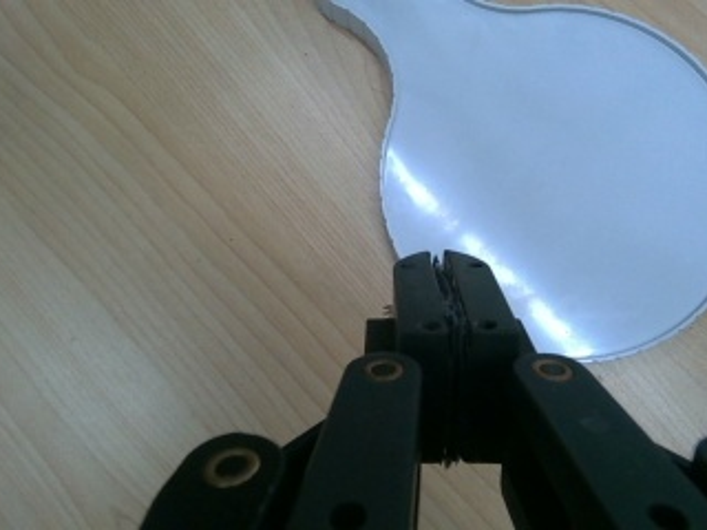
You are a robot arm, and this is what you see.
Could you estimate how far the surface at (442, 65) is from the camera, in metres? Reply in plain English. The surface at (442, 65) lies at roughly 0.226 m from the camera.
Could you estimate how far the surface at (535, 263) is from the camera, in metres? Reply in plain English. The surface at (535, 263) lies at roughly 0.210 m from the camera.
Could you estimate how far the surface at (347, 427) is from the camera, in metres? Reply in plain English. The surface at (347, 427) lies at roughly 0.061 m from the camera.
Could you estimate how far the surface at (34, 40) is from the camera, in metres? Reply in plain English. The surface at (34, 40) lies at roughly 0.266 m from the camera.
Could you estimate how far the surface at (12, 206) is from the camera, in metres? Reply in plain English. The surface at (12, 206) lies at roughly 0.255 m from the camera.
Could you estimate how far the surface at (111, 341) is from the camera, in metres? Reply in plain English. The surface at (111, 341) lies at roughly 0.240 m from the camera.
